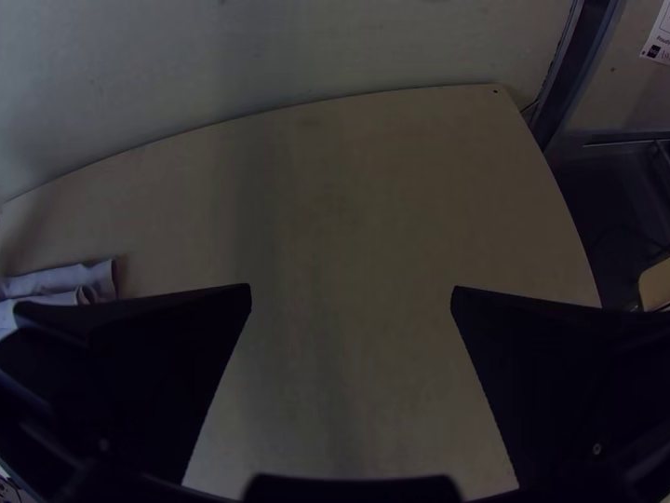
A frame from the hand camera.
Does the surface at column 600, row 224 or the surface at column 587, row 60 sit farther from the camera? the surface at column 600, row 224
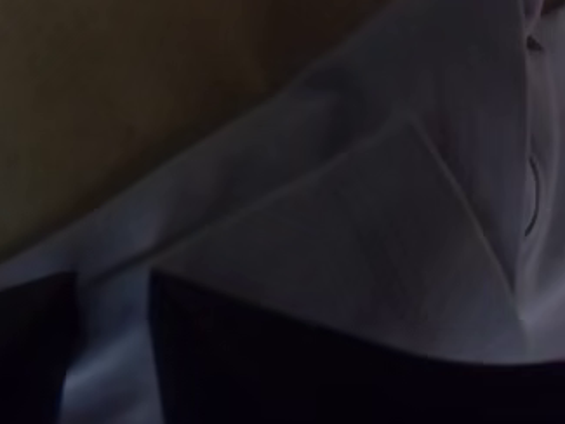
Does the surface at column 120, row 193 or the surface at column 167, row 30 sit farther from the camera? the surface at column 167, row 30
